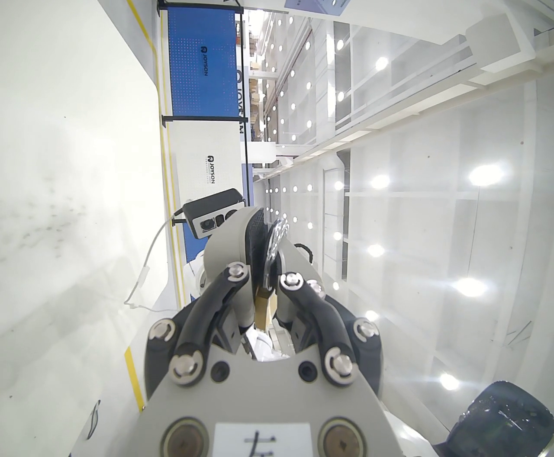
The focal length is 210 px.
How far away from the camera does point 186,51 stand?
8.520ft

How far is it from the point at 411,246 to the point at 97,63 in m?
4.955

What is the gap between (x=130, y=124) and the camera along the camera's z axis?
0.409 metres

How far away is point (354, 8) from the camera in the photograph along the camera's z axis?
2492 mm

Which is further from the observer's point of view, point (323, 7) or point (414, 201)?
point (414, 201)

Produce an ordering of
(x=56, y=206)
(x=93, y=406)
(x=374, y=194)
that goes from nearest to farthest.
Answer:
(x=56, y=206) → (x=93, y=406) → (x=374, y=194)

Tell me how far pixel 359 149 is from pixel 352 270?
3024 mm

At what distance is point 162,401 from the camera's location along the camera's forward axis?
52 millimetres

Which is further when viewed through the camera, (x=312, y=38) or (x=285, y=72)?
(x=285, y=72)

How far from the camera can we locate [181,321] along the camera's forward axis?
0.263ft

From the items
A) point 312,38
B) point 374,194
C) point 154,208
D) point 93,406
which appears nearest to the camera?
point 93,406

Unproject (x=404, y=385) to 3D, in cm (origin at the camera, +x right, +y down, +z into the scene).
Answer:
(304.9, 355.3, 441.4)

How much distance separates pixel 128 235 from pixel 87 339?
0.639 ft

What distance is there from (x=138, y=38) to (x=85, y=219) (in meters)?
2.710

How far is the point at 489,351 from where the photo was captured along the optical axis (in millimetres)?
3091

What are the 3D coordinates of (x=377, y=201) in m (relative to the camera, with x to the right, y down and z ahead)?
(2.446, -0.626, 4.625)

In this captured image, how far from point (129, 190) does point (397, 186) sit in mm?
4869

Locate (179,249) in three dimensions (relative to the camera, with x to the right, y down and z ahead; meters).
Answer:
(-1.373, 0.316, 3.146)

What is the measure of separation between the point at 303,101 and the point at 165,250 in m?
7.022

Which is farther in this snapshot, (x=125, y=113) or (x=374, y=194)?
(x=374, y=194)

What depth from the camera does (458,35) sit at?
9.054 feet

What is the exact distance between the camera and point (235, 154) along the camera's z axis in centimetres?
298.8

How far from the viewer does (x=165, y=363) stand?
0.211 feet
